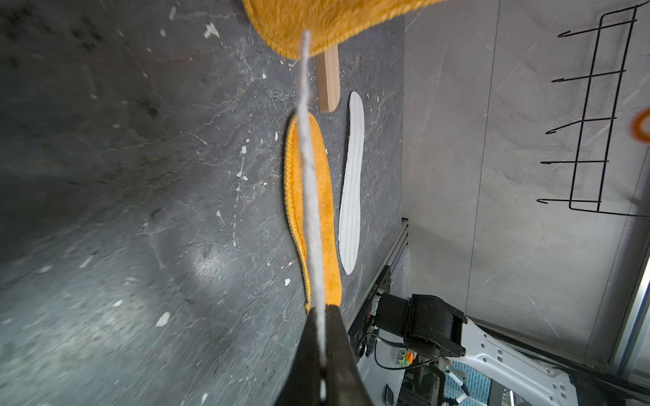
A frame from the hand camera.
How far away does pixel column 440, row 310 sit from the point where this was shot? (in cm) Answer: 37.3cm
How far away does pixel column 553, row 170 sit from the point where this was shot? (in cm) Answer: 48.9cm
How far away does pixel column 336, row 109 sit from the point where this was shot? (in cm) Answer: 28.1cm
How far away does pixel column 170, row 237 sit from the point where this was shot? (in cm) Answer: 13.2cm
